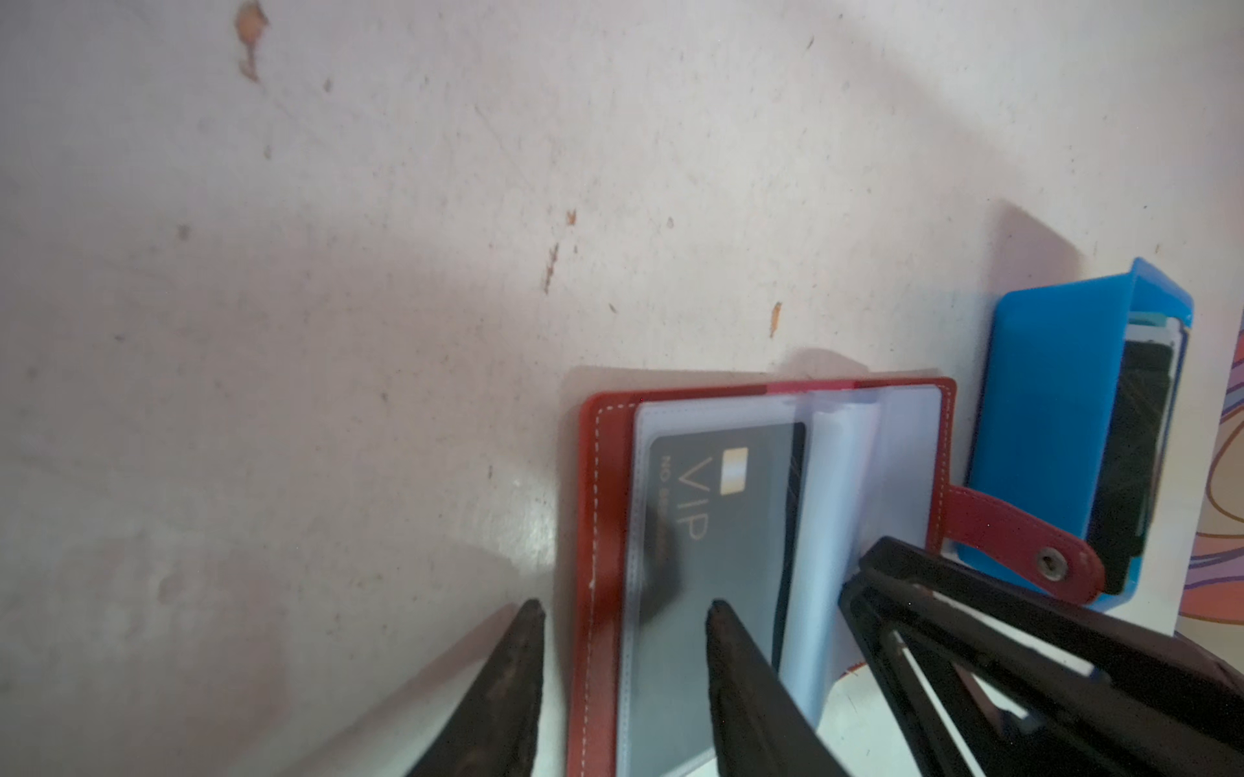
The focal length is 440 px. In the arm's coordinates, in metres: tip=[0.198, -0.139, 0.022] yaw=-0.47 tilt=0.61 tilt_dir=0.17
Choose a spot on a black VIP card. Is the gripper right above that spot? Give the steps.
Black VIP card: at (723, 478)
Going straight down, the gripper lands at: (606, 614)
Error right in the picture ~ 0.032 m
Error up in the picture ~ 0.025 m
Picture right, in the arm's axes = (cos(yaw), sin(yaw)) = (cos(-0.47), sin(-0.47)) = (0.892, -0.453)
Picture up, in the arm's axes = (-sin(yaw), cos(yaw)) = (0.453, 0.892)
Move = error right * picture right + error up * picture up = 0.032 * (0.892, -0.453) + 0.025 * (0.453, 0.892) = (0.040, 0.008) m
Goal = tip + move = (0.198, -0.139) + (0.040, 0.008) = (0.238, -0.131) m
Distance to move = sqrt(0.040**2 + 0.008**2) = 0.041 m
Lined up (within 0.02 m)? 0.041 >= 0.02, so no
